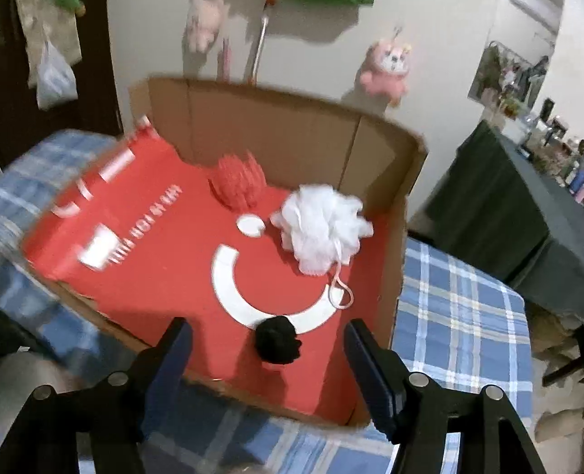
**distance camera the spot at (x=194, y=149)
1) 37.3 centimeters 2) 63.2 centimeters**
1

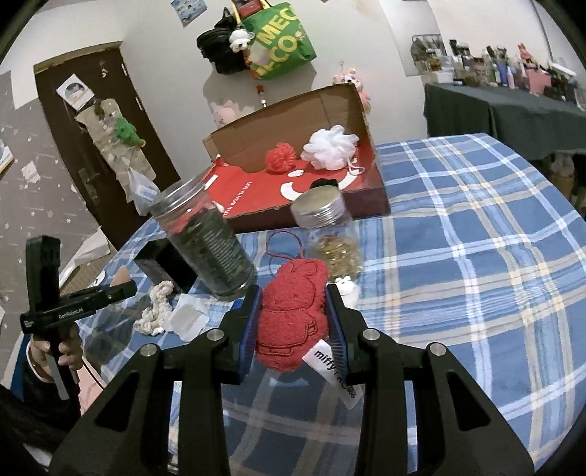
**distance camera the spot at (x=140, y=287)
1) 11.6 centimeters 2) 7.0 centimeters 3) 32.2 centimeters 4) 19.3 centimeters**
3

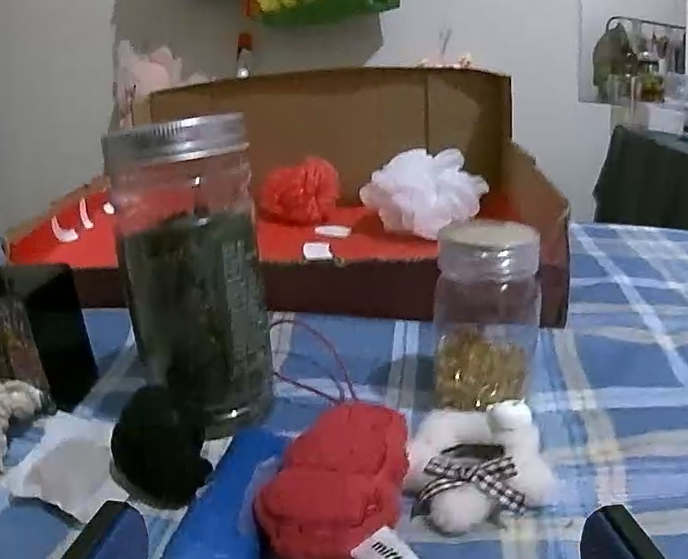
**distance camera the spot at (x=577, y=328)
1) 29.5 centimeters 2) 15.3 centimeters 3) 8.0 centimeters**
1

